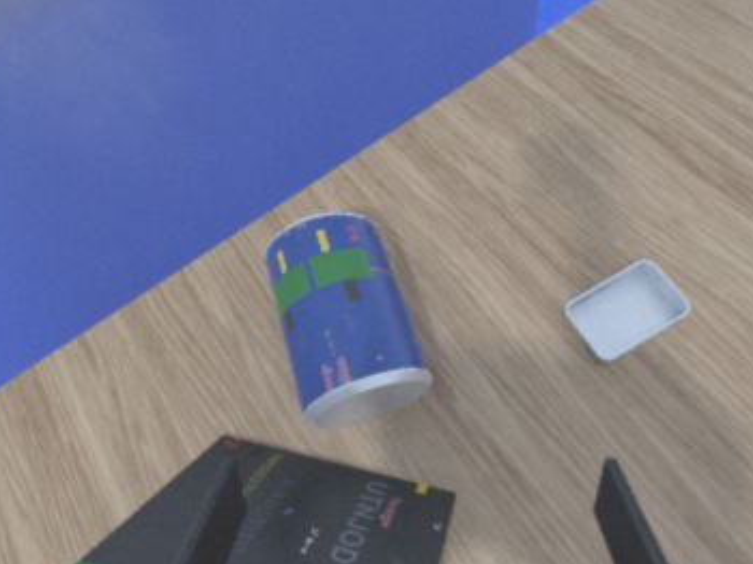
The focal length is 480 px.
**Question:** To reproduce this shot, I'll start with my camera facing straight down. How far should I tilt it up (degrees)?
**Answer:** 28 deg.

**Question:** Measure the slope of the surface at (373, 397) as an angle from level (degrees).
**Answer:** 89 deg.

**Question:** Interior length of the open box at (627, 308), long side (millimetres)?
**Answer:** 64 mm.

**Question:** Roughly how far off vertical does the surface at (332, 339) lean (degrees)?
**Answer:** 83 deg.

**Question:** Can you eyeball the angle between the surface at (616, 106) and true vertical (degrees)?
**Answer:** 90 deg.

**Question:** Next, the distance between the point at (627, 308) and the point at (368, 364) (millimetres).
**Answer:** 176 mm.

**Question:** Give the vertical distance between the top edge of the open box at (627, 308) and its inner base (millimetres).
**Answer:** 13 mm.

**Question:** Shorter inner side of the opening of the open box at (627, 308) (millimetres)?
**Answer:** 40 mm.

